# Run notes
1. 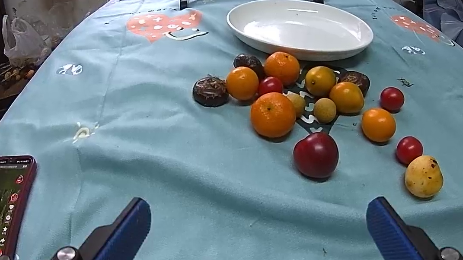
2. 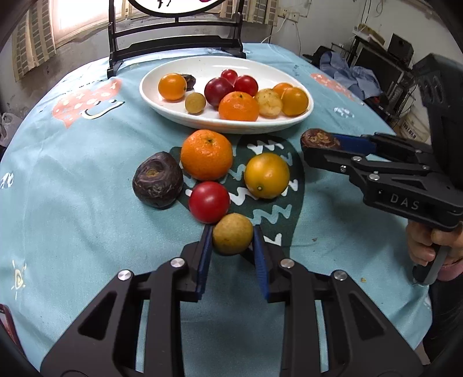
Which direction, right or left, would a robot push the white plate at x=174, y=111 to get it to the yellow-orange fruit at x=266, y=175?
right
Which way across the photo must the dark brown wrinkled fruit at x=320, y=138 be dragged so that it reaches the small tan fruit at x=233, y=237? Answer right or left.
left
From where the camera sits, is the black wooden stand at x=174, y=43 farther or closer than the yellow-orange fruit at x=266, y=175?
farther
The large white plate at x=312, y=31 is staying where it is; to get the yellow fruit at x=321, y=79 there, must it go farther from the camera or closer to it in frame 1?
farther
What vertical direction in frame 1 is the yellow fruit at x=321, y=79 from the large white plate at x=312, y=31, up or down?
down
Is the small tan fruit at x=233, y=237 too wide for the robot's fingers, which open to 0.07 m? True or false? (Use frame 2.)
false
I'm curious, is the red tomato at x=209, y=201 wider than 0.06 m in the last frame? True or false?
false
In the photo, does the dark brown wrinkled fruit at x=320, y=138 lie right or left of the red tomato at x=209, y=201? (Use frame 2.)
right
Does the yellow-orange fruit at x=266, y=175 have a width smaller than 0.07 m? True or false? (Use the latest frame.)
true
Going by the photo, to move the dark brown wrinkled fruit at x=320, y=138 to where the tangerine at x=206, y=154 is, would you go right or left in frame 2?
left
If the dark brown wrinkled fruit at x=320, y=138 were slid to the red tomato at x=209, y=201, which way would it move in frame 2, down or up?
down
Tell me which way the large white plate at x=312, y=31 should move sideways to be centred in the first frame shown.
left
